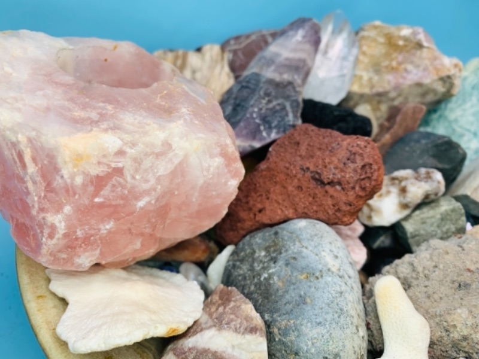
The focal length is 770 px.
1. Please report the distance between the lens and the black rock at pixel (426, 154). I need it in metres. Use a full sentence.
The black rock at pixel (426, 154) is at a depth of 0.364 metres.
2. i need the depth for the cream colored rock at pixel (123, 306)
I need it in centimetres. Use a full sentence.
The cream colored rock at pixel (123, 306) has a depth from the camera of 28.2 centimetres.
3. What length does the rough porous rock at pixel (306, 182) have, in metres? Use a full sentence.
Along its longest axis, the rough porous rock at pixel (306, 182) measures 0.075 metres.
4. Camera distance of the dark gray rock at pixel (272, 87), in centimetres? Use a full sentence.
In this image, the depth of the dark gray rock at pixel (272, 87) is roughly 35.8 centimetres.
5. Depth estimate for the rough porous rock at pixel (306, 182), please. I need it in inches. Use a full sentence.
In this image, the depth of the rough porous rock at pixel (306, 182) is roughly 12.8 inches.
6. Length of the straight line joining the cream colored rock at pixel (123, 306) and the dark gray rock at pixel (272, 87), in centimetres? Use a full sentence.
As the crow flies, the cream colored rock at pixel (123, 306) to the dark gray rock at pixel (272, 87) is 13.1 centimetres.
